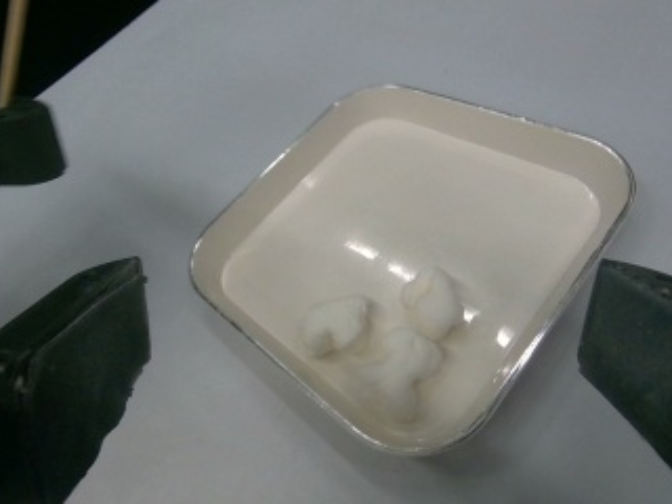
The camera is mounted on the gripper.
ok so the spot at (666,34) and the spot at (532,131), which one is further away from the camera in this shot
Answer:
The spot at (666,34)
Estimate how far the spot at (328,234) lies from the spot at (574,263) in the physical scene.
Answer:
About 0.104 meters
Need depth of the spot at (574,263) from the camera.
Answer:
About 0.173 meters
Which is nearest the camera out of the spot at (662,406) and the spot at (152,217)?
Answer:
The spot at (662,406)
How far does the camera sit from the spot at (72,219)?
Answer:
About 0.289 meters
